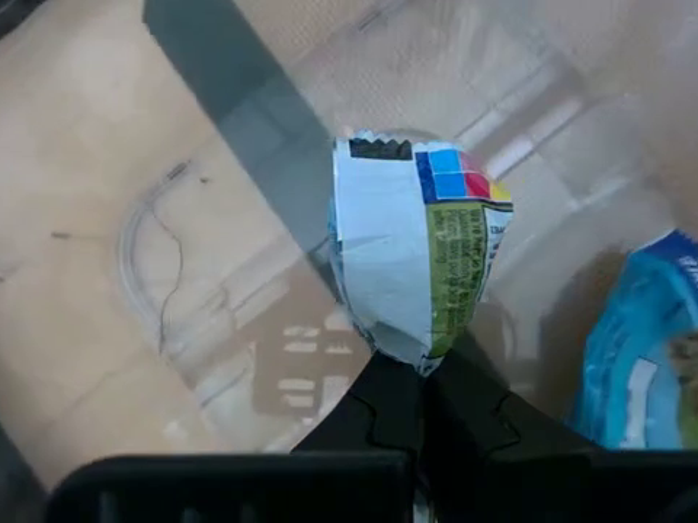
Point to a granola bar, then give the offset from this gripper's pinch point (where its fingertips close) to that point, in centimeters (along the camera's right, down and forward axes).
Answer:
(412, 254), offset (-0.2, -2.1, -2.6)

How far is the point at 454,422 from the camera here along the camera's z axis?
6.9 centimetres

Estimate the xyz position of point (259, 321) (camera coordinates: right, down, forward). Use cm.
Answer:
(-2.7, 1.8, 14.2)

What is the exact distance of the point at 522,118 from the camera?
0.440ft

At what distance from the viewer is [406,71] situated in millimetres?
139

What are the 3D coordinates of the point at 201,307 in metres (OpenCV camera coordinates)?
(-0.045, 0.014, 0.145)

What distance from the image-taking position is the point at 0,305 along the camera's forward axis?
15.3 centimetres

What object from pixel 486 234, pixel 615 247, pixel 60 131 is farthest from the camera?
pixel 60 131

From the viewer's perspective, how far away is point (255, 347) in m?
0.142

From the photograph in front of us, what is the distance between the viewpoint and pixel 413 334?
0.278 feet

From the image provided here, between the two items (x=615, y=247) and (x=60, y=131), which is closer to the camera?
(x=615, y=247)

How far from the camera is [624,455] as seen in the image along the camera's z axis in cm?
3.5

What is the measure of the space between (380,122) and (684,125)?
0.085 m

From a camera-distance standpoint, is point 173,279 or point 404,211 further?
point 173,279

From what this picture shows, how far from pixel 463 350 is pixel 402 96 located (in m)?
0.076

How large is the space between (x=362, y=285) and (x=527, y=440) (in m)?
0.038

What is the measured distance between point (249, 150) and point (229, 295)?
4.5cm

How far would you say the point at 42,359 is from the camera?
0.151 metres
